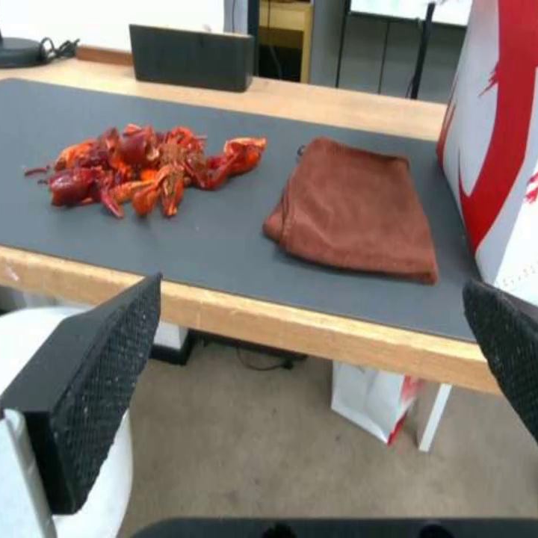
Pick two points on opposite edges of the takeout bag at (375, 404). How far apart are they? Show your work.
True size ≈ 22.2 cm
Edges: (332, 393), (407, 412)
Size in the image = sqrt((407 - 332)^2 + (412 - 393)^2) = 77 px
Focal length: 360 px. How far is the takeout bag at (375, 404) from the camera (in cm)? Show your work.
Distance = focal length * true size / size in the image = 360 * 22.2 / 77 = 103.8 cm
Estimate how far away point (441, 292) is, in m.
0.29
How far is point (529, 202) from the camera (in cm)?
24.4
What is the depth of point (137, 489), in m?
0.97
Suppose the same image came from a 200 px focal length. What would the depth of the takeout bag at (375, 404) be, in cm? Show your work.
Distance = focal length * true size / size in the image = 200 * 22.2 / 77 = 57.7 cm
